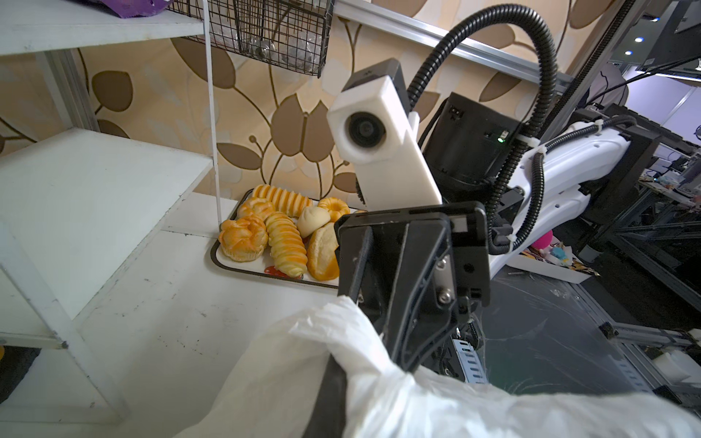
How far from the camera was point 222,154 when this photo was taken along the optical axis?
0.605 meters

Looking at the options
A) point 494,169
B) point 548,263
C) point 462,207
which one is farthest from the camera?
point 548,263

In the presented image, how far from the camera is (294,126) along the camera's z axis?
57.2 centimetres

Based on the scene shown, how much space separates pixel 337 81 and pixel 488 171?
16.91 inches

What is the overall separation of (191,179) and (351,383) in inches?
14.31

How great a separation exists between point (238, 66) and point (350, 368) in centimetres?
58.9

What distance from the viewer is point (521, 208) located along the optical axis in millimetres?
257

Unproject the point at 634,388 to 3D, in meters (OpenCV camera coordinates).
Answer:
(0.548, 0.307, 0.469)

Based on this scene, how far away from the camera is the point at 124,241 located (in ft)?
0.793

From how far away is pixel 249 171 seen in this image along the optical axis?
630 mm

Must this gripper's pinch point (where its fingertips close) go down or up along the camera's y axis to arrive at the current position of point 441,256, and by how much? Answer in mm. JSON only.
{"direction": "up", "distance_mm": 33}

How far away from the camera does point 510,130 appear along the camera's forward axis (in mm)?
173

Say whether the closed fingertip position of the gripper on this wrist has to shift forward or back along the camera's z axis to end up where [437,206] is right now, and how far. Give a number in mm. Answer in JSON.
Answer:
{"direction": "forward", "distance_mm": 60}

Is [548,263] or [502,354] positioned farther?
[548,263]

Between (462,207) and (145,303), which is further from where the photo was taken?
(145,303)

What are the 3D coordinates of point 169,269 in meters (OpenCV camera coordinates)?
(-0.305, 0.081, 0.411)

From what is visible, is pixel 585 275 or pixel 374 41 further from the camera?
pixel 585 275

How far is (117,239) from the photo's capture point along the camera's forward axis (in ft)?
0.793

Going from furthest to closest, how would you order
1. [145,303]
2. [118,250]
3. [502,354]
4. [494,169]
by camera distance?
[502,354], [145,303], [118,250], [494,169]

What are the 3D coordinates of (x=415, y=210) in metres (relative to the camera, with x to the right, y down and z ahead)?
(0.042, -0.005, 0.155)

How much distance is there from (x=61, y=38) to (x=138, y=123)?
539 mm

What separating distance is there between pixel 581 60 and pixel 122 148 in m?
0.847

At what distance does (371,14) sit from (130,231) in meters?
0.483

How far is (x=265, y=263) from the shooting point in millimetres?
462

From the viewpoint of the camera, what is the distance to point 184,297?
383 millimetres

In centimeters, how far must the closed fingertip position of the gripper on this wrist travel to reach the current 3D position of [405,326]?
2.7

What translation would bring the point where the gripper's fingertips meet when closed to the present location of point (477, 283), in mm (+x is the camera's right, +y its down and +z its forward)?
(77, -15, 52)
